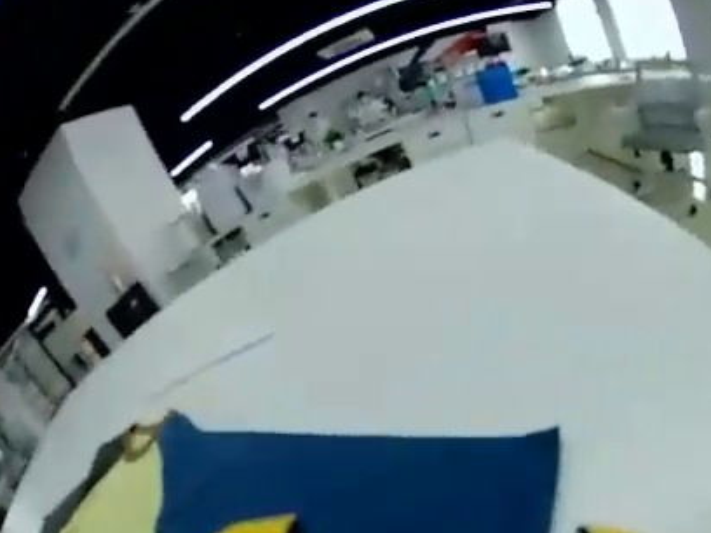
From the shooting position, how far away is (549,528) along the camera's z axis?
0.110m

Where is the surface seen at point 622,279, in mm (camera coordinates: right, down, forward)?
(198, -1, 224)

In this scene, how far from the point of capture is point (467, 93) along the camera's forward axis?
96.10 inches

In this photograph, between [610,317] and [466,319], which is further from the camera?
[466,319]

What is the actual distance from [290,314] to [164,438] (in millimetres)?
229

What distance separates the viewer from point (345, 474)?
0.653 ft

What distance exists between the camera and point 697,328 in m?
0.150

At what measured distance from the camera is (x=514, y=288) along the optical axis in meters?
0.282

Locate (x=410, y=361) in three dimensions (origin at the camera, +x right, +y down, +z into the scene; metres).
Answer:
(0.041, 0.072, 0.267)

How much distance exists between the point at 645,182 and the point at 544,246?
8.015 feet

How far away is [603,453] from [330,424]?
18.7cm

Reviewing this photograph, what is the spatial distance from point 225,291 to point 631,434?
821mm

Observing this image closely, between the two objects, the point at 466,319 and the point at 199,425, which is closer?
the point at 466,319

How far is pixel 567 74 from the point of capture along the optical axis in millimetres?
3962

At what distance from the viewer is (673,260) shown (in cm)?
21.1

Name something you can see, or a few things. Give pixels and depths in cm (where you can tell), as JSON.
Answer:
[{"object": "blue sleeve", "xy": [363, 509], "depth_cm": 17.0}, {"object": "white cabinet", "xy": [110, 222]}]

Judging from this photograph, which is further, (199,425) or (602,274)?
(199,425)

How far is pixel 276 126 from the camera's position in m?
6.273
